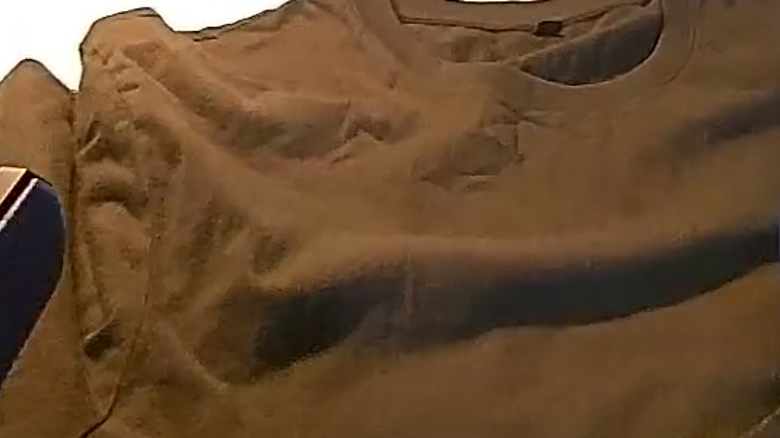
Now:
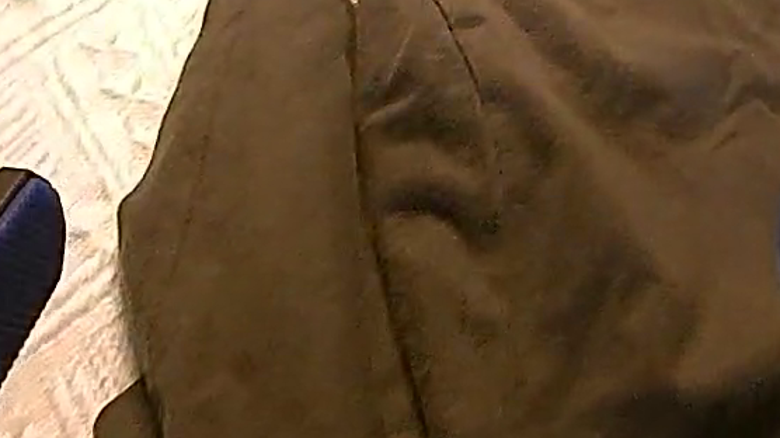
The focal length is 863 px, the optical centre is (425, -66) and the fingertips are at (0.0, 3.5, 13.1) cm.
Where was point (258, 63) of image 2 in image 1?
[11, 127]
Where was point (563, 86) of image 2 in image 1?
[203, 126]
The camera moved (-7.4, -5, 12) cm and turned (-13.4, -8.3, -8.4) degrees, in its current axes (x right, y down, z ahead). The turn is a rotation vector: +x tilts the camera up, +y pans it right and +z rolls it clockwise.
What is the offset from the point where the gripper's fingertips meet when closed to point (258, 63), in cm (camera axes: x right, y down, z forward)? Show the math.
Same point in image 1: (11, 127)
Lens distortion: too large to triangulate
Depth by eye ≈ 19.4 cm
Right of the camera = (x - centre x) × depth / focal length = (258 - 425) × 19.4 / 863 = -3.8 cm
Down from the camera = (y - centre y) × depth / focal length = (63 - (-66)) × 19.4 / 863 = 2.9 cm
Offset = (right, down, depth) - fingertips = (-3.8, 2.9, 19.4) - (0.0, 3.5, 13.1) = (-3.8, -0.6, 6.3) cm
Is that point where the fingertips would close? no
